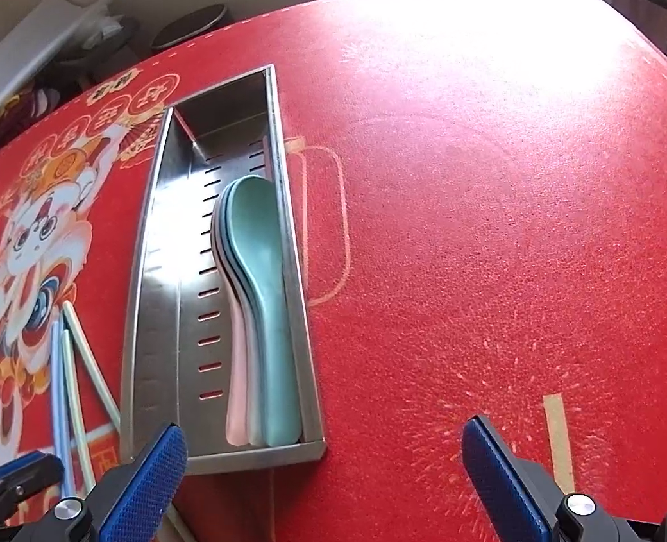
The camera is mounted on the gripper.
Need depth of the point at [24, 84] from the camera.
The z-distance from the camera to the point at [24, 84] is 68.1 cm.

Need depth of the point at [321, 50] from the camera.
The z-distance from the camera to the point at [321, 50] is 35.8 cm.

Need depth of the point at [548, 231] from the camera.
The z-distance from the camera to the point at [548, 231] is 20.1 cm.

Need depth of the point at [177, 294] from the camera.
The z-distance from the camera to the point at [177, 294] is 23.3 cm.

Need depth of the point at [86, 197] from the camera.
The z-distance from the camera to the point at [86, 197] is 33.1 cm.

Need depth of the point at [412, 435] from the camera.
The z-distance from the camera to the point at [412, 435] is 16.4 cm.

